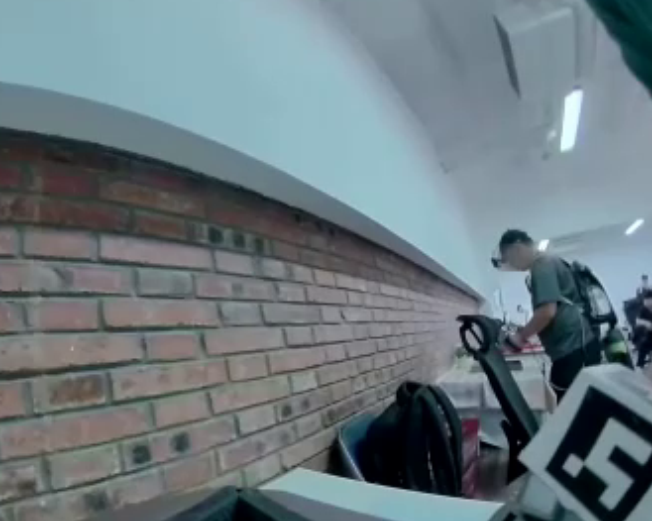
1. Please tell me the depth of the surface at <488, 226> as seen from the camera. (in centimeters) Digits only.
402.1
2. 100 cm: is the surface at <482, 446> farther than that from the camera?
Yes
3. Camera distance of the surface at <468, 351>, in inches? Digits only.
48.6
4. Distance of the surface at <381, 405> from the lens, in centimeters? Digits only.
107.7
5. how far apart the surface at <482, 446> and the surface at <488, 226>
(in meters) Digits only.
2.899
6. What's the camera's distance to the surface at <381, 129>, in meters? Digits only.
1.538
